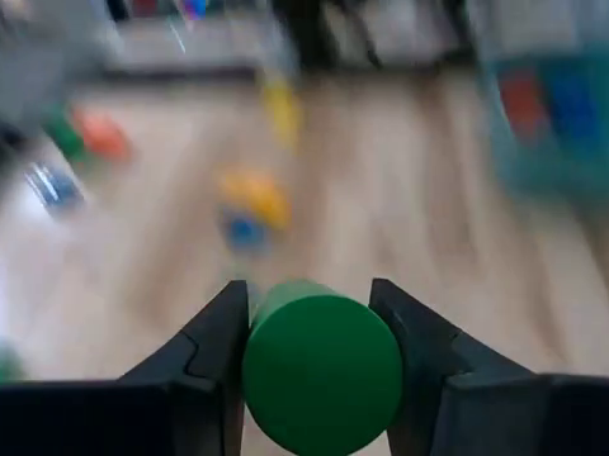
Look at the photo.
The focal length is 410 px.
the surface at (306,155) distance from lens:
49.9 centimeters
the surface at (12,115) depth beyond the surface at (283,403):
229.4 centimeters
the green block at pixel (320,371) / the surface at (399,412) distance:
1.6 centimeters
farther one between the surface at (480,303) and the green block at pixel (320,371):
the surface at (480,303)
